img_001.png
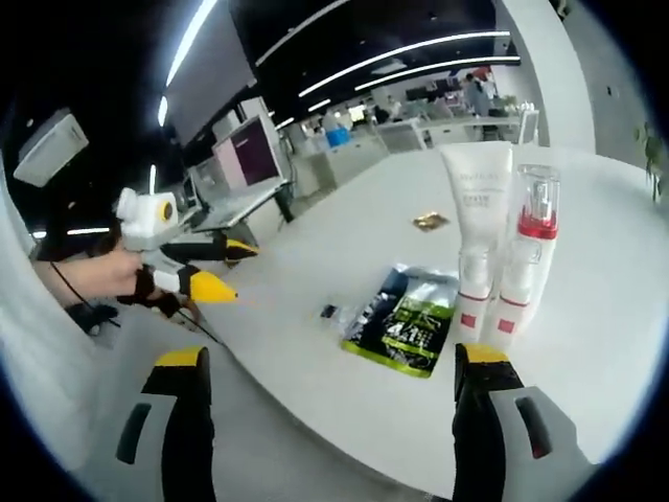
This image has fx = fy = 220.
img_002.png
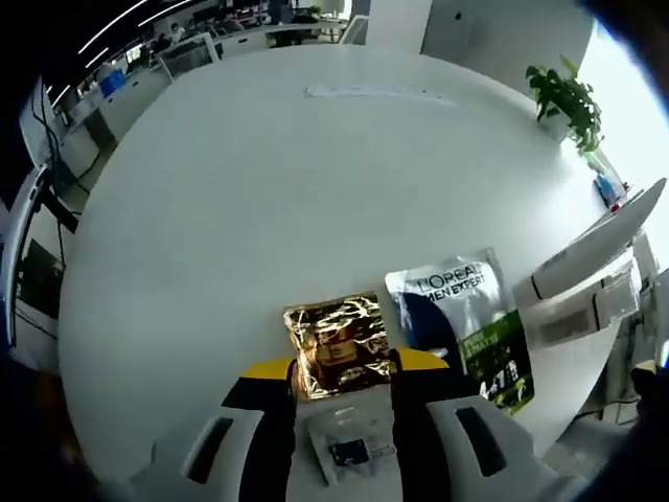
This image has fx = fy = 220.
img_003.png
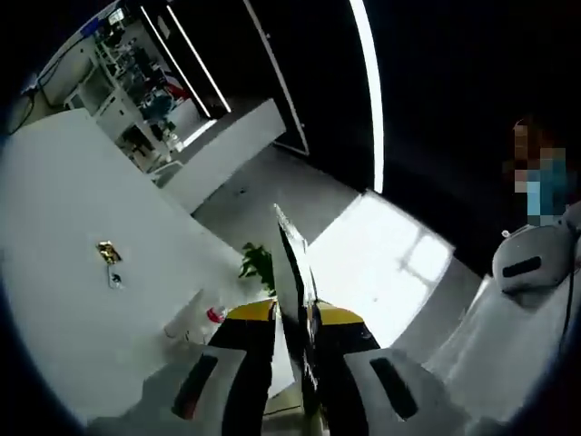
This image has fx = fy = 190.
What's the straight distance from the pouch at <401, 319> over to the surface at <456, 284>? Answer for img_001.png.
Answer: 8.8cm
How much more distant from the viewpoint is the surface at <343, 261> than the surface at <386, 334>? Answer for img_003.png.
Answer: 71.1cm
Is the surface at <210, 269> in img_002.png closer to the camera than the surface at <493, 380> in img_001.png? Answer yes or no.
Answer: no
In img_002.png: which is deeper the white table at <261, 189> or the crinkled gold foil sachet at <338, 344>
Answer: the white table
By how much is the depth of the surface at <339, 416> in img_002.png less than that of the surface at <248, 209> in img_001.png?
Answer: 46.3cm
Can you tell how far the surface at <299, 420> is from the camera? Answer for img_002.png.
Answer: 11.0cm
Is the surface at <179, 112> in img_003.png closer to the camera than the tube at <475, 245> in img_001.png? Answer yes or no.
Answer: no
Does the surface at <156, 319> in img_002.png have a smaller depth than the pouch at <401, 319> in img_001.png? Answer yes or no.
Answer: yes
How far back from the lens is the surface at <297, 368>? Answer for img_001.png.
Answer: 24.6cm
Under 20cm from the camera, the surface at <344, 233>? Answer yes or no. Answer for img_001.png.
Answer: no
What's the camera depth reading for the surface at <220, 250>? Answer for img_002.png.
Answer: 16.4cm
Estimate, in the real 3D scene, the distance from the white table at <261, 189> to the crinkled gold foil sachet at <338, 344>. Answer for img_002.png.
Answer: 15.2cm
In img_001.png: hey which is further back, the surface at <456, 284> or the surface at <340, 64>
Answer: the surface at <340, 64>
